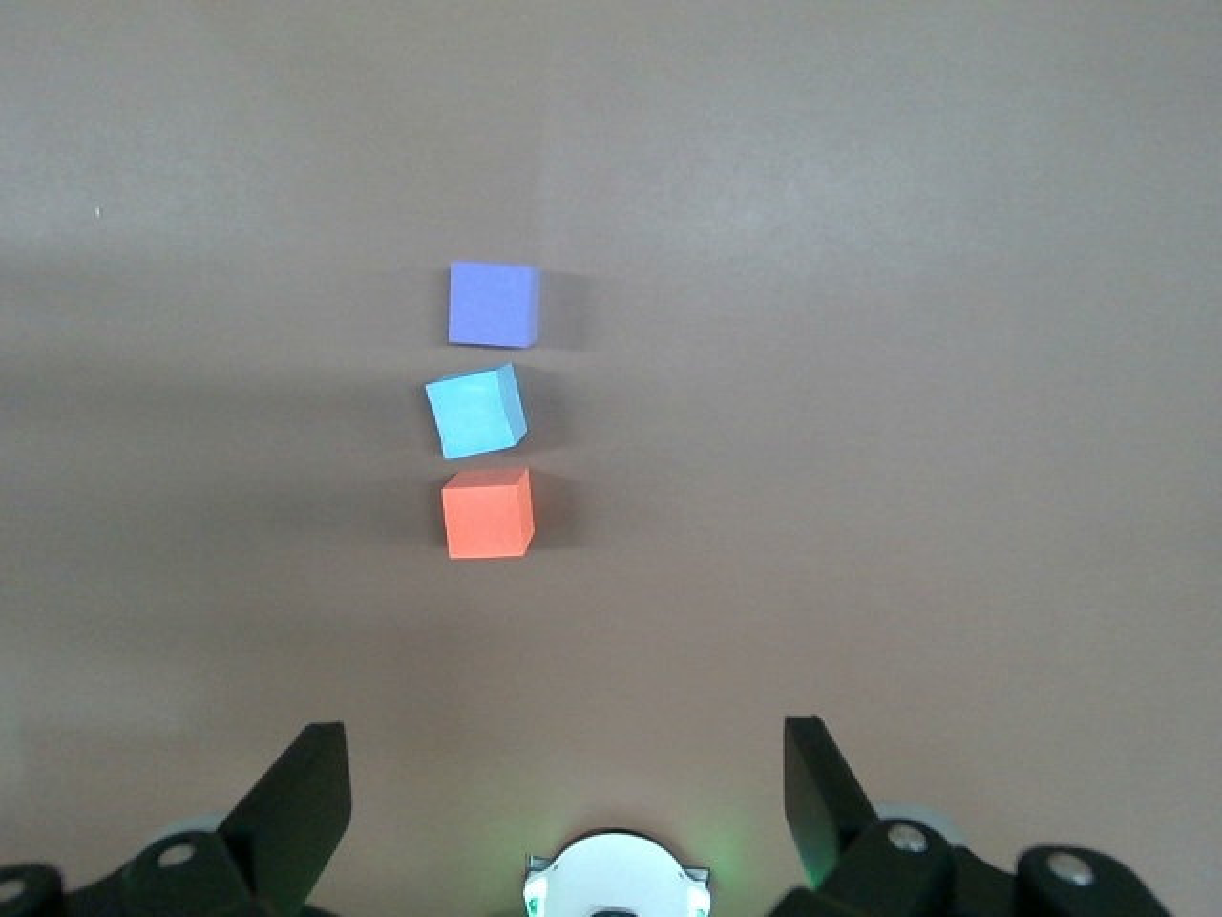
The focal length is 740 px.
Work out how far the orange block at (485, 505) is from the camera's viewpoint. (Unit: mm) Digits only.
595
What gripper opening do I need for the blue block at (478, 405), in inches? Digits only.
2.7
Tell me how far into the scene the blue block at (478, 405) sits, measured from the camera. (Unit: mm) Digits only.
572
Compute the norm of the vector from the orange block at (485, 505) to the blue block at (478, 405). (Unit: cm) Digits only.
8.2
